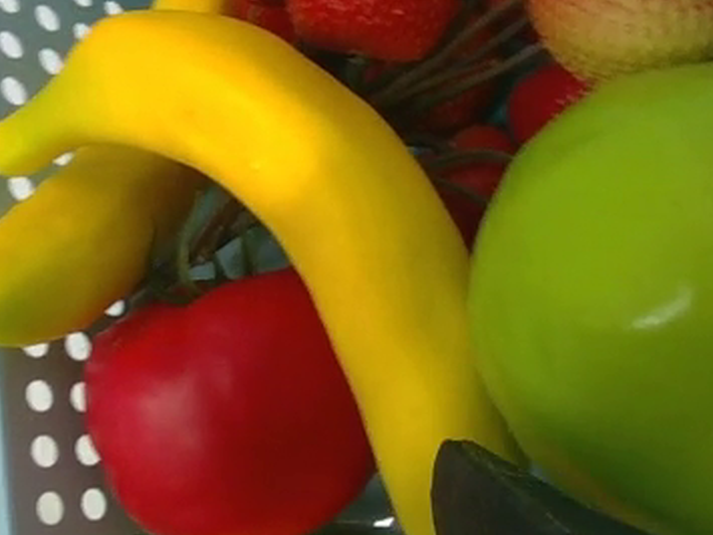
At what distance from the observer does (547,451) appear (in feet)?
0.47

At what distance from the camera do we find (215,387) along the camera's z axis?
0.631 ft

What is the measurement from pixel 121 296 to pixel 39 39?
95mm

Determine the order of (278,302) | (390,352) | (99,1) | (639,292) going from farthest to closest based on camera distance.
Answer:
1. (99,1)
2. (278,302)
3. (390,352)
4. (639,292)

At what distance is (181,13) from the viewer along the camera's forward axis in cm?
19.5

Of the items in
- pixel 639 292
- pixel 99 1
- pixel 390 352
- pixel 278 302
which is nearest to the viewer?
pixel 639 292

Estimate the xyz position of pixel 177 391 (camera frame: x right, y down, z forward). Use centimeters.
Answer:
(-4.1, 2.8, 19.5)

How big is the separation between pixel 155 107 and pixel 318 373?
0.223 ft

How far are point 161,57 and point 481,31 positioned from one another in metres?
0.07

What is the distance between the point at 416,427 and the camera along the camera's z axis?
0.17 m

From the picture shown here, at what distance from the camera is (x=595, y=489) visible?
0.456 ft

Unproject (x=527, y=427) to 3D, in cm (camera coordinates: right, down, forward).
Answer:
(2.7, 2.6, 14.3)

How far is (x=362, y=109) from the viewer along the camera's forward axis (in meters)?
0.19

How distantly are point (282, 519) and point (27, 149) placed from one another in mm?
109

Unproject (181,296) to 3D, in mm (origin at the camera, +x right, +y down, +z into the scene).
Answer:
(-43, 7, 210)

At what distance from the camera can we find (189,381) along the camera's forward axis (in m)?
0.19

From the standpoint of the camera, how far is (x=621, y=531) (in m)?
0.10

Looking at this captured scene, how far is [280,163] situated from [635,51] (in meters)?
0.07

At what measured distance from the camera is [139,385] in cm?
20.0

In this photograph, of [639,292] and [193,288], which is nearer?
[639,292]

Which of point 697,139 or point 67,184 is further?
point 67,184

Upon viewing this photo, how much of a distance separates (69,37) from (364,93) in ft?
0.37

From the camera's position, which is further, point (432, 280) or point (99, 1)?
point (99, 1)
